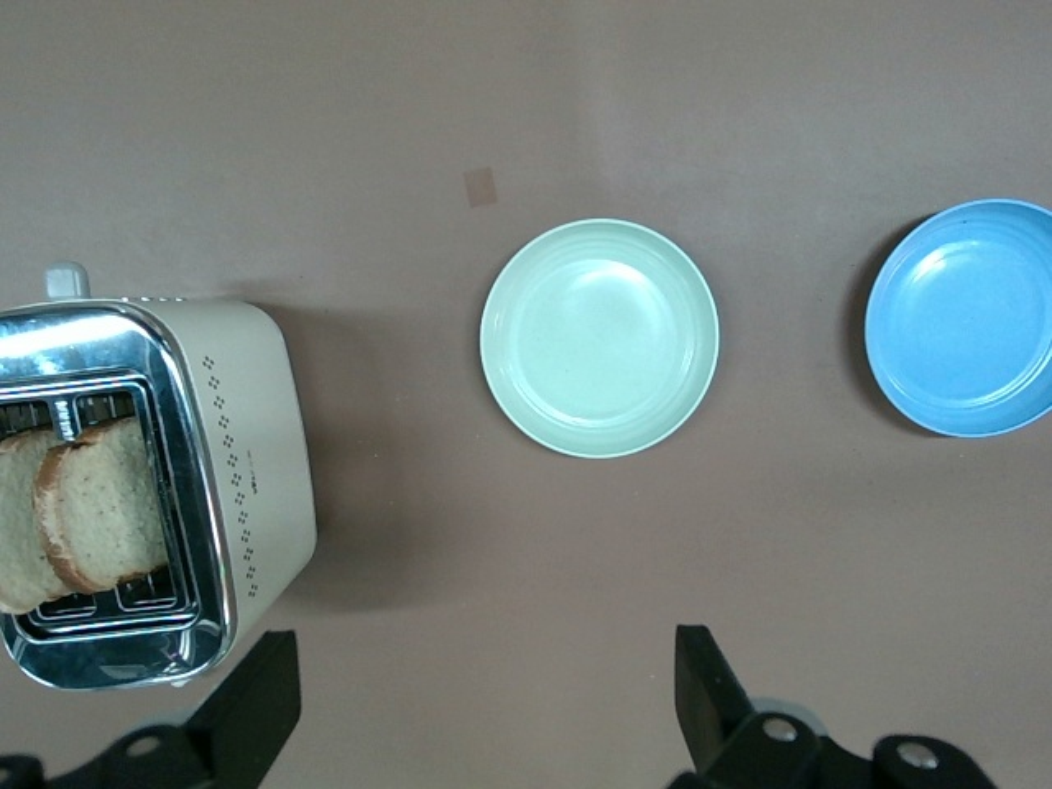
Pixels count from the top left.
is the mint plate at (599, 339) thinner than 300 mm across yes
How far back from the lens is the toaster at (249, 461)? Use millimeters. 441 mm
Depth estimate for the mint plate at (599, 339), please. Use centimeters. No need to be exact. 55 cm
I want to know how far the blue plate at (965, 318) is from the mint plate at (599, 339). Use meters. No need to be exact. 0.31 m
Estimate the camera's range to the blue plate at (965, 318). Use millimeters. 541 mm
